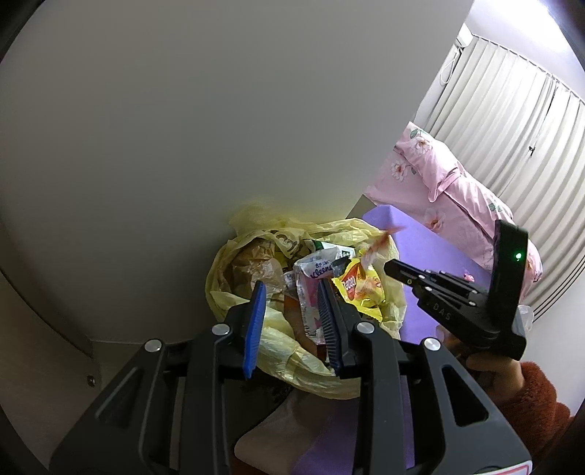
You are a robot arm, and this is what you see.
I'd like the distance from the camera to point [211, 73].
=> Roughly 133 mm
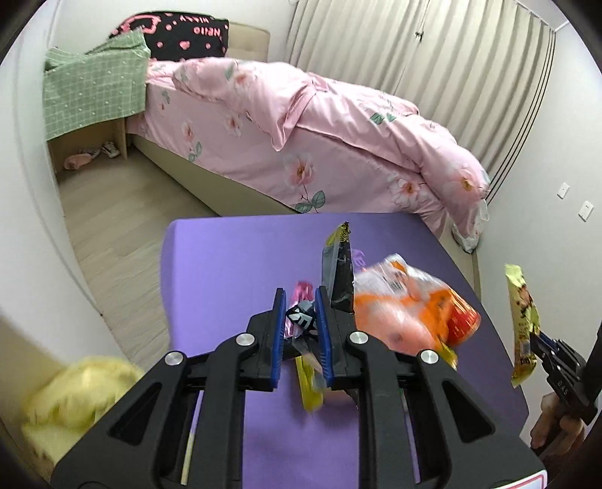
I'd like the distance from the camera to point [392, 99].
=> Roughly 1140 mm
